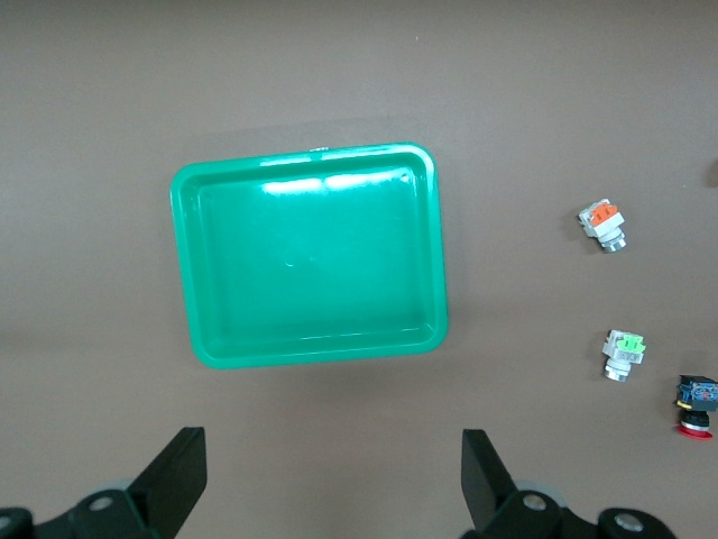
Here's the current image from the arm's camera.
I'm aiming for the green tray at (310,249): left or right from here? left
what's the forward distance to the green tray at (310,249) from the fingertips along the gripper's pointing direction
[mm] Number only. 413
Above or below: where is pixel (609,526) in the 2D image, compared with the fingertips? below
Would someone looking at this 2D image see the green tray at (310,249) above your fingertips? yes
